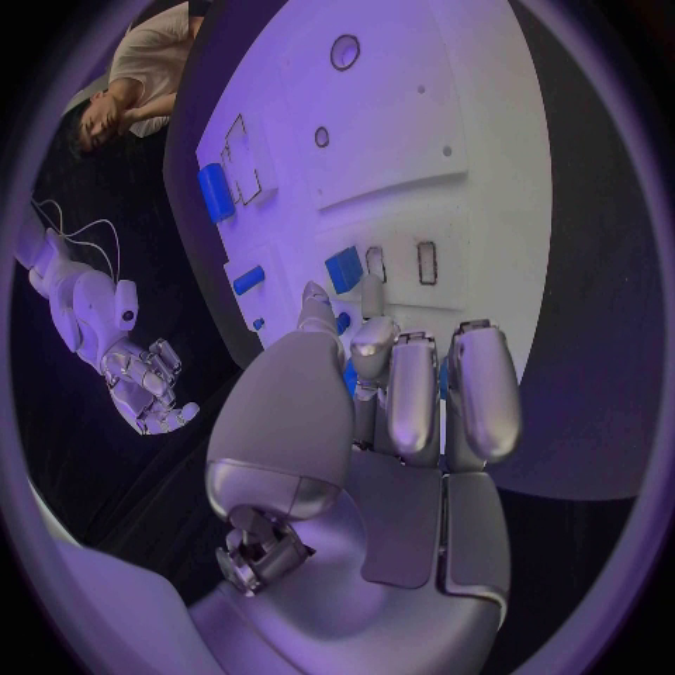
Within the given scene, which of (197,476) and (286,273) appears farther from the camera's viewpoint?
(197,476)

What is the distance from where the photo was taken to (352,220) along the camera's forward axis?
130mm

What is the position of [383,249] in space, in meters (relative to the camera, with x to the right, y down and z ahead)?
(0.028, -0.048, 0.124)

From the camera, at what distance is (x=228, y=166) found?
156mm

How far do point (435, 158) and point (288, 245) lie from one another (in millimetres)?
140

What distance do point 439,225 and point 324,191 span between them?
8.2 centimetres

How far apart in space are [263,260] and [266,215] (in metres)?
0.040

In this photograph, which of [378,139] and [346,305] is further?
[346,305]

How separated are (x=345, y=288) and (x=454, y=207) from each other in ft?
0.267

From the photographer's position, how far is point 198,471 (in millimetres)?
564

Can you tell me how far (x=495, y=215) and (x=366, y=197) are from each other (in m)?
0.083

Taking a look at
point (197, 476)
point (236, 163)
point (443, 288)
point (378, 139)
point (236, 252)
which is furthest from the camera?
point (197, 476)

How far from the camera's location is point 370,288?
130 mm

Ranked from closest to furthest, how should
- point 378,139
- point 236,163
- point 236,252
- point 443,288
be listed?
1. point 378,139
2. point 443,288
3. point 236,163
4. point 236,252

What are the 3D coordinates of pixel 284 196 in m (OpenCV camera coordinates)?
(-0.051, -0.102, 0.151)

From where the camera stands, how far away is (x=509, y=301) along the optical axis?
0.096 metres

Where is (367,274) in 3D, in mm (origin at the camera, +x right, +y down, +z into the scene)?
(19, -36, 136)

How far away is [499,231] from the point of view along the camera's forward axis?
0.083 m

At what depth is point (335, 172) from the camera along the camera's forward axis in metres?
0.114

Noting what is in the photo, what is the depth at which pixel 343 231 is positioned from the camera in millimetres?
135

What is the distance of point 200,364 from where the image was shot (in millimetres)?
796

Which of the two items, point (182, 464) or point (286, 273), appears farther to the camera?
point (182, 464)

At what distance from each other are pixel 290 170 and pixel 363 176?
0.234 ft
